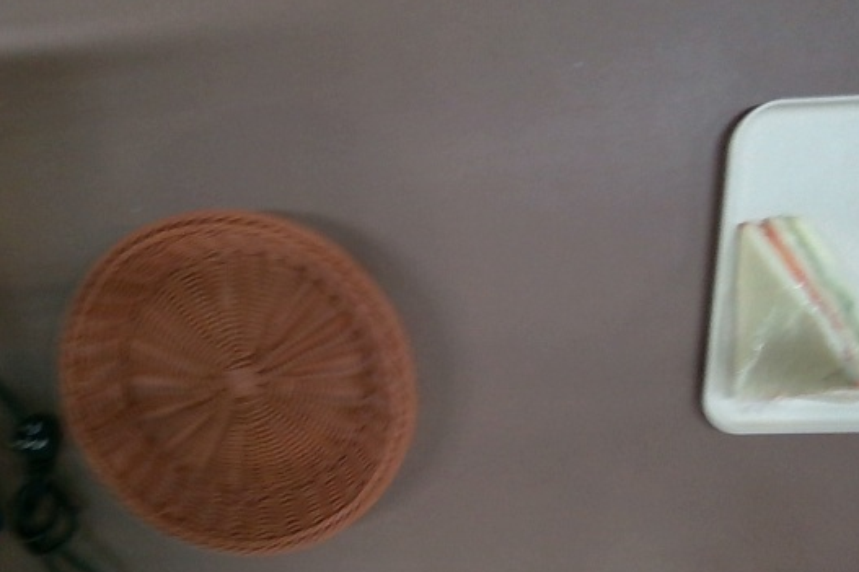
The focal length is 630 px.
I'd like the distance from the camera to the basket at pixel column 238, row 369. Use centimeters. About 54.6 centimeters
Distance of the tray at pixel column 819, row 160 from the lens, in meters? About 0.476 meters
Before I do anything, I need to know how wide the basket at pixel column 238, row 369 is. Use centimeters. About 29.2 centimeters
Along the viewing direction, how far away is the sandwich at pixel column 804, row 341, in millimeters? About 456 millimeters
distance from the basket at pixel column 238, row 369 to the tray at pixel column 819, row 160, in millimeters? About 487 millimeters
